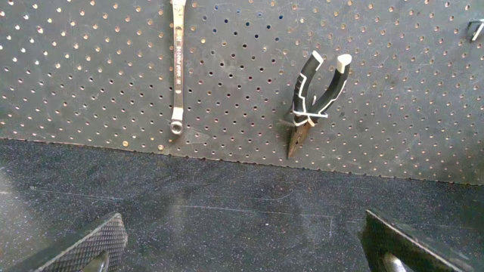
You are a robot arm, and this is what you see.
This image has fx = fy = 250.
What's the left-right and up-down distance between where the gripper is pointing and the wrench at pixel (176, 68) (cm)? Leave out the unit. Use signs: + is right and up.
[-9.2, 1.3]
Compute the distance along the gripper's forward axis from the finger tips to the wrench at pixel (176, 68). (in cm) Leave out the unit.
24.0
